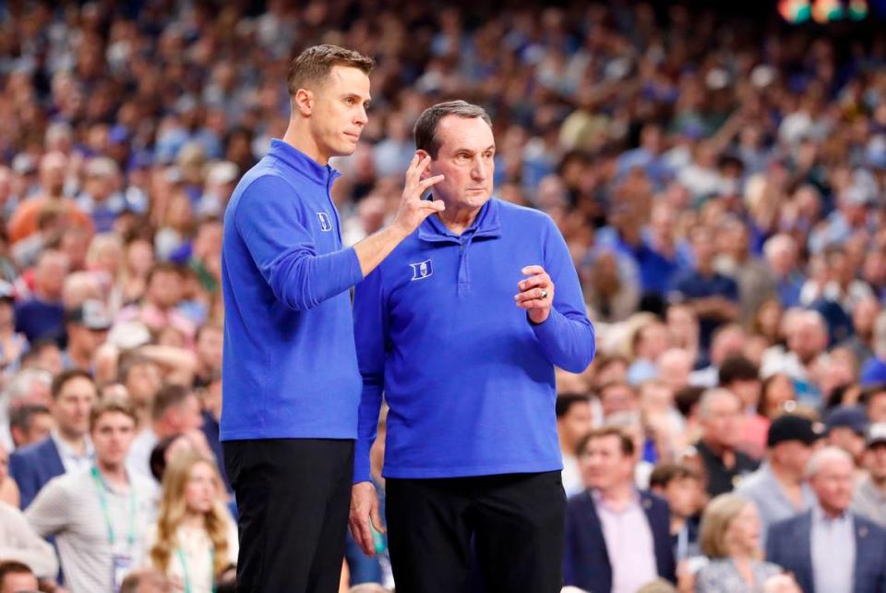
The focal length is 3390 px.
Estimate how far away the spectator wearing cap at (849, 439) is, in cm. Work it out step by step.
Edge pixels: (856, 406), (856, 464)
Real size ≈ 32.3 cm
Size in pixels = 464 − 406 = 58 px
Distance = focal length × real size / size in pixels = 3390 × 32.3 / 58 = 1887.9 cm
